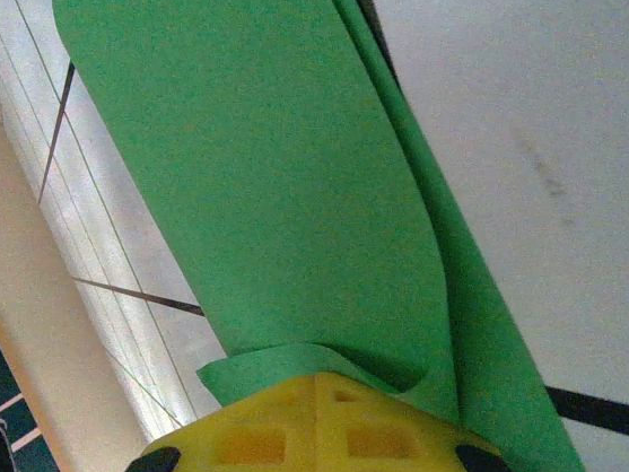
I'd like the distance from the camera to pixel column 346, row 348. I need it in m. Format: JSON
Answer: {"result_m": 0.084}
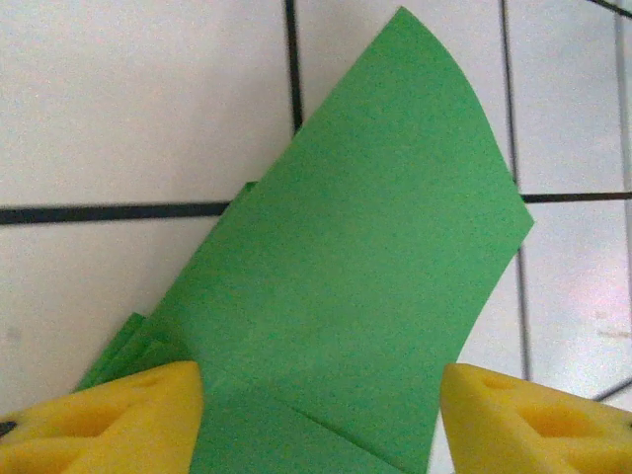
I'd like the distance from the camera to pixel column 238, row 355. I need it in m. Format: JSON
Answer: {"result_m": 0.100}
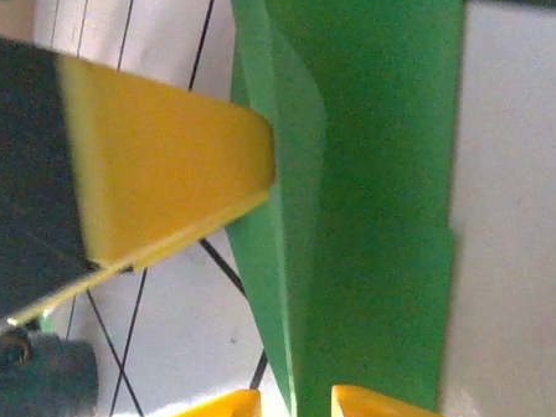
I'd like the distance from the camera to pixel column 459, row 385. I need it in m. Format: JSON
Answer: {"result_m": 0.098}
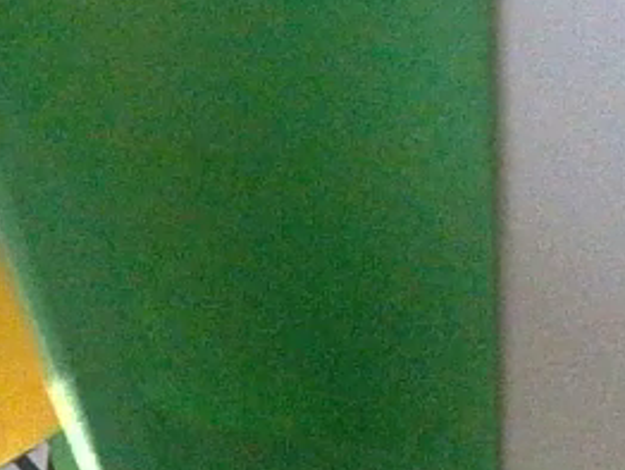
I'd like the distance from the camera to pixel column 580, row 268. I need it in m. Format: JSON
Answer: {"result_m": 0.079}
